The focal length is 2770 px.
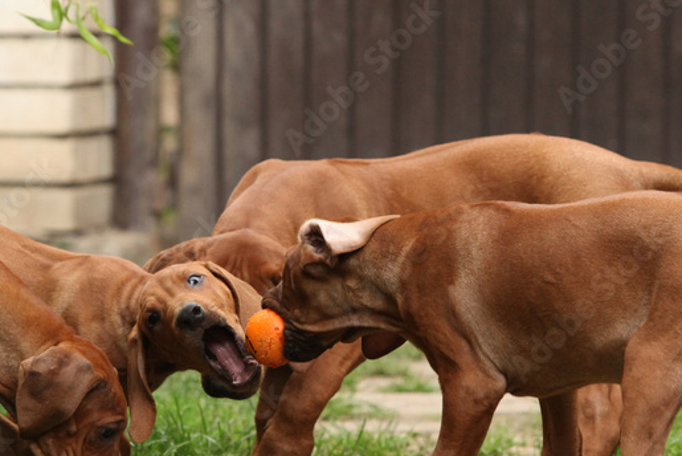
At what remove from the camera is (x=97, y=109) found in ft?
58.4

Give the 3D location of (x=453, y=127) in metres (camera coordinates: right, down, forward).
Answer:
(0.73, -0.65, 18.07)

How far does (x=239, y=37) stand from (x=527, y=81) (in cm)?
192

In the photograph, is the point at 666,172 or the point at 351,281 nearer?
the point at 351,281

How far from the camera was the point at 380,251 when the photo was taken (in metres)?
8.79

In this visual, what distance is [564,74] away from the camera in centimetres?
1788

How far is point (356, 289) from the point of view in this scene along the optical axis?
8.86m

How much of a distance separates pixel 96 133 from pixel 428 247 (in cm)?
945

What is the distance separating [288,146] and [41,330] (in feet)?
30.8

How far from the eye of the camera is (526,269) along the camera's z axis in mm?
8242

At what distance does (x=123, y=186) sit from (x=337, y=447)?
25.2 feet

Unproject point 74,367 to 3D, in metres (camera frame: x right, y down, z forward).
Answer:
(-0.84, 0.44, 8.69)

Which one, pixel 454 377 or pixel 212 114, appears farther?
pixel 212 114

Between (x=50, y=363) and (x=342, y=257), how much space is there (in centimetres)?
99

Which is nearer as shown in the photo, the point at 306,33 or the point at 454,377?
the point at 454,377

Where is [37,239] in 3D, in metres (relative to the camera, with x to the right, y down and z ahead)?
(-1.92, 0.07, 17.48)

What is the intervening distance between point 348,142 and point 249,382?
888 centimetres

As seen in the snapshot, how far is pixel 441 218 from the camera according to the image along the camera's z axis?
8740 millimetres

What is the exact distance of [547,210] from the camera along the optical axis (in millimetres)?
8420

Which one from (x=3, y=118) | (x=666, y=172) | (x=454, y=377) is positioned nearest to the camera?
(x=454, y=377)

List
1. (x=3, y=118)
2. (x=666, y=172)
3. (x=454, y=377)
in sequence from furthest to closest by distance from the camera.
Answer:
1. (x=3, y=118)
2. (x=666, y=172)
3. (x=454, y=377)

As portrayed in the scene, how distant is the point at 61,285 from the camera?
1005cm

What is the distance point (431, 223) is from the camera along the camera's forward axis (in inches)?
344
